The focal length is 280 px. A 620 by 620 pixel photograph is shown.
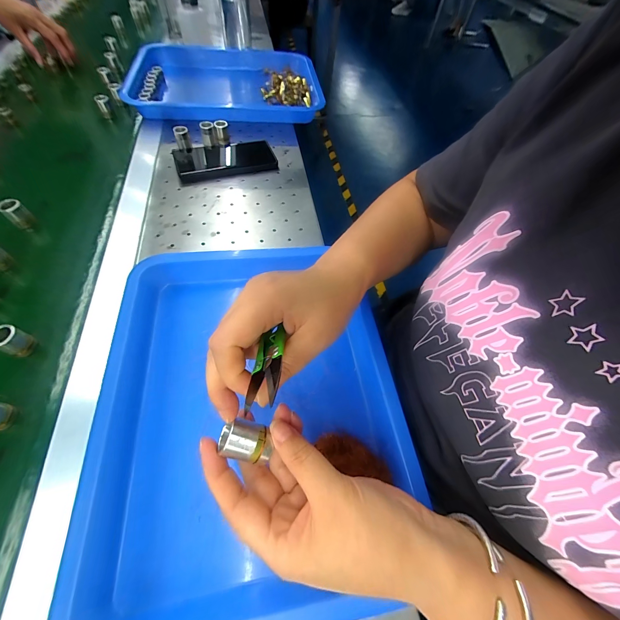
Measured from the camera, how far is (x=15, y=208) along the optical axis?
1.168ft

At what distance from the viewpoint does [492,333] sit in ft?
0.634

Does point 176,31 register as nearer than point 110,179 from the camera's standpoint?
No

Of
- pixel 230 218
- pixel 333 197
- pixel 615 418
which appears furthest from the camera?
pixel 333 197

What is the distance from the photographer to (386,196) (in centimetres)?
31.6

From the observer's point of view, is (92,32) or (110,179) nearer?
(110,179)

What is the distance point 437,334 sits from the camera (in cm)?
23.0

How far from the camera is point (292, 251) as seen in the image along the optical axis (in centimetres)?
34.1

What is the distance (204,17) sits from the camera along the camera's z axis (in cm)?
67.0

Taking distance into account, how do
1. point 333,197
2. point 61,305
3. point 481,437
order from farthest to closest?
1. point 333,197
2. point 61,305
3. point 481,437

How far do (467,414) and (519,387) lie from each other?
40 millimetres

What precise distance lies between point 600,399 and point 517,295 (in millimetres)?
70

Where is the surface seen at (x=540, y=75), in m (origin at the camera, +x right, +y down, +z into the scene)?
(0.155, -0.158, 0.186)

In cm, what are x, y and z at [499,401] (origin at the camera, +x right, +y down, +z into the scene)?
(12.6, 6.1, 18.4)

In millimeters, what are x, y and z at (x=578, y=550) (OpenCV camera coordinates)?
(139, 125, 144)

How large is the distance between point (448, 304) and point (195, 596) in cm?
28.2

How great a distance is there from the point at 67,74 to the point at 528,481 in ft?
3.507

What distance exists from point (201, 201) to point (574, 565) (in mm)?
503

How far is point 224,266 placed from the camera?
0.326m

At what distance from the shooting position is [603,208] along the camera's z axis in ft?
0.490

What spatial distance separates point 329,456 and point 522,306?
179 millimetres

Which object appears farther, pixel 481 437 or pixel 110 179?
pixel 110 179

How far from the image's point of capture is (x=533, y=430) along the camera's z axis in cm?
16.7
